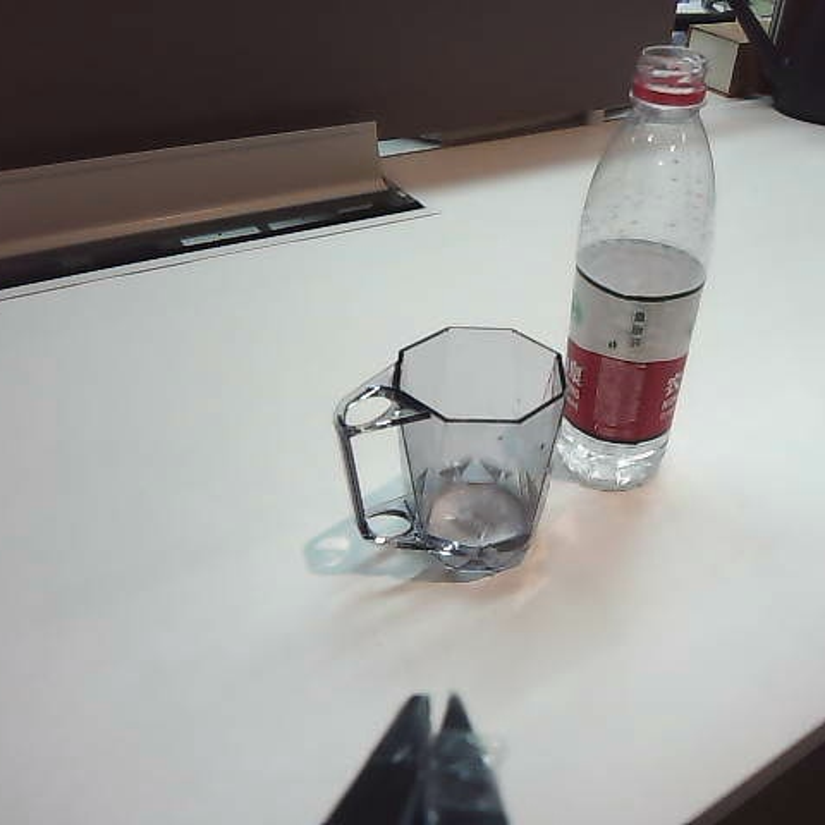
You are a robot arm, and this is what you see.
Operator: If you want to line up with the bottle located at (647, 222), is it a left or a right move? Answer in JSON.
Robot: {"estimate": "right"}
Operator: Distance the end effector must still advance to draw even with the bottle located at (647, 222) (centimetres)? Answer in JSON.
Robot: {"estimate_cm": 28.8}
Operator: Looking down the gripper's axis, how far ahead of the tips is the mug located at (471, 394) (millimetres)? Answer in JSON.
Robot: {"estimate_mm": 276}
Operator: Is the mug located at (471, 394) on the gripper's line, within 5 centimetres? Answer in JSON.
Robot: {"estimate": false}
